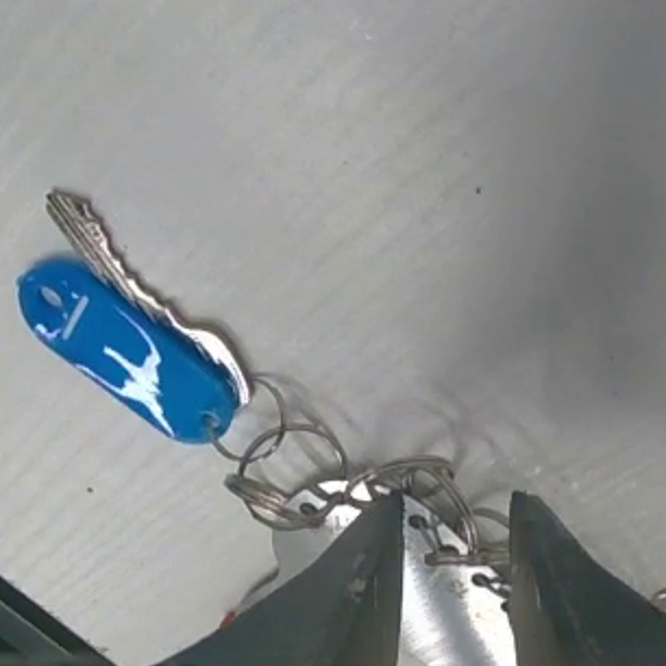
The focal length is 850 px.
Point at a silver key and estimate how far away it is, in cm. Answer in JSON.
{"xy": [75, 216], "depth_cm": 15.8}
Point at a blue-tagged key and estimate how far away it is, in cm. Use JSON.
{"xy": [79, 316], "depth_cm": 16.6}
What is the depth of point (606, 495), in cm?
17.4
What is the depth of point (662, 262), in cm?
14.5
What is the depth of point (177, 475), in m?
0.190
